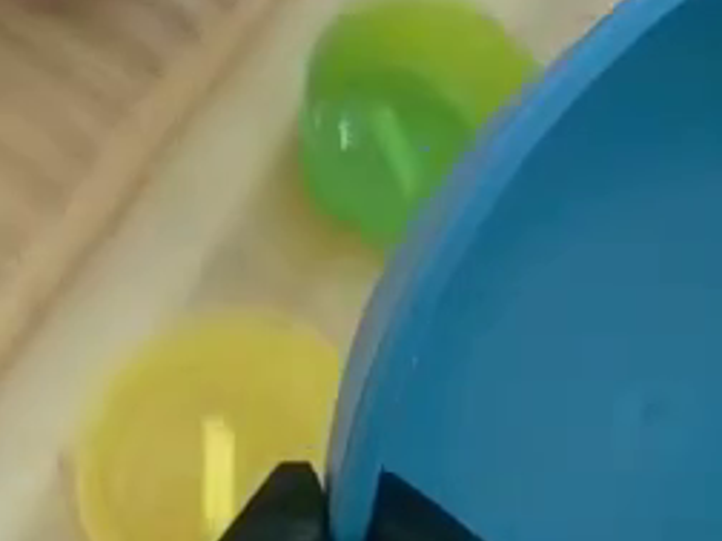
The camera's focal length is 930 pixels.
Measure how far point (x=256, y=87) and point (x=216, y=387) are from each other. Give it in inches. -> 5.8 inches
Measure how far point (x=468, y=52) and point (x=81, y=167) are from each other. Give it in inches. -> 7.4 inches
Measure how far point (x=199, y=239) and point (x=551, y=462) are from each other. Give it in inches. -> 11.5 inches
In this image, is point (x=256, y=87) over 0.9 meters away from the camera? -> no
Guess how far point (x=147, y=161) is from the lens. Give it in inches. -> 15.6 inches
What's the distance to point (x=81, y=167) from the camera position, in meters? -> 0.389 meters
